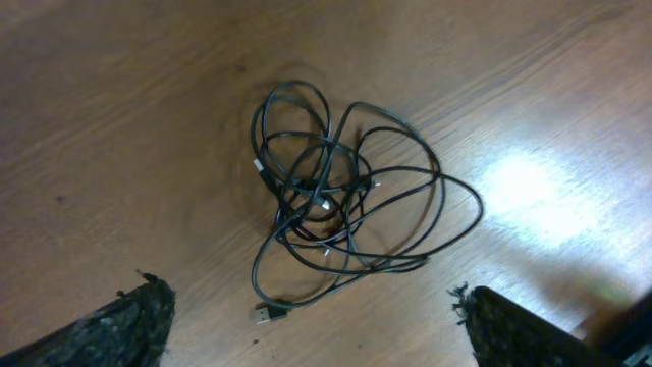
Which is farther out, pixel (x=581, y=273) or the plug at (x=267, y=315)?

Pixel (x=581, y=273) is the more distant one.

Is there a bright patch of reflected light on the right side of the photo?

Yes, there is

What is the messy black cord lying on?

A brown wooden surface

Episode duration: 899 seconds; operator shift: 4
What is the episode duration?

The episode duration is 899 seconds.

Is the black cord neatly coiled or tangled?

Tangled

